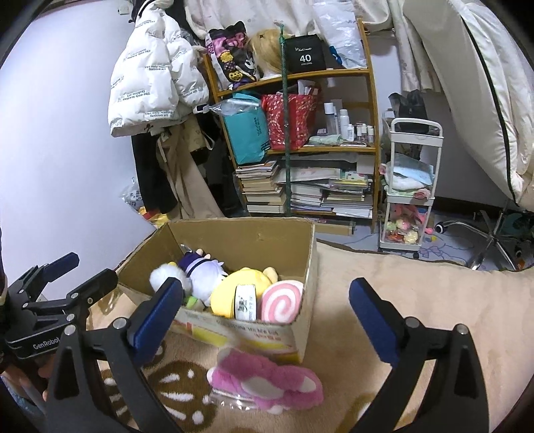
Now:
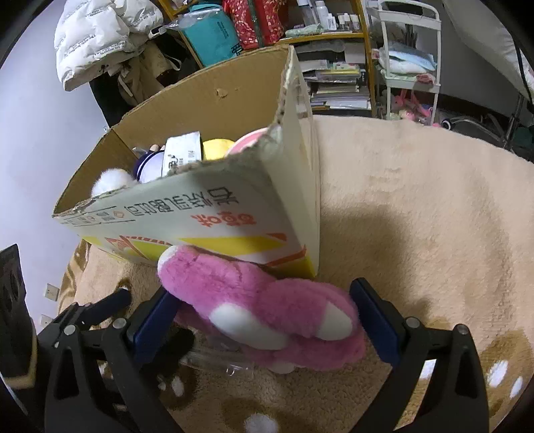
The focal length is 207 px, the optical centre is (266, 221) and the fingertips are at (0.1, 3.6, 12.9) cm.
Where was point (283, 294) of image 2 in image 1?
[284, 372]
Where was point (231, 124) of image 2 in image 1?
[263, 258]
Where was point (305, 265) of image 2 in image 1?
[297, 357]
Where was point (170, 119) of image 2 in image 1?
[217, 237]
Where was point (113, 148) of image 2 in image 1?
[165, 240]
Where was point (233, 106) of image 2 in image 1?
[267, 248]
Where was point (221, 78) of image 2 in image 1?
[263, 227]
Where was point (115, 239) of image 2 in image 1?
[180, 322]
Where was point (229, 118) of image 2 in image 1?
[263, 254]
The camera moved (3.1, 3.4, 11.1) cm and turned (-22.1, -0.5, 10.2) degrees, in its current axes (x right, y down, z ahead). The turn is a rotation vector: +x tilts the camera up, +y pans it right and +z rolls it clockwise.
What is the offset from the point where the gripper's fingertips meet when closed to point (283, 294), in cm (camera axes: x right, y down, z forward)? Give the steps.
In image 1: (284, 372)
Lens distortion: too large to triangulate
Depth ≈ 8.5 cm
Right of the camera ≈ 0.8 cm
Down from the camera ≈ 3.1 cm
From the fingertips = (right, down, depth) - fingertips = (0.8, 3.1, 8.5) - (0.1, 3.6, 12.9) = (0.7, -0.5, -4.4) cm
Would closing now pinch that exact spot? maybe
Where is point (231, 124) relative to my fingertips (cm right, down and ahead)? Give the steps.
In image 1: (263, 258)
Lens distortion: too large to triangulate
Depth ≈ 19.2 cm
Right of the camera ≈ -3.6 cm
Down from the camera ≈ -9.9 cm
From the fingertips = (right, down, depth) - fingertips = (-3.6, -9.9, 19.2) - (0.1, 3.6, 12.9) = (-3.7, -13.5, 6.3) cm
Would closing now pinch that exact spot? no
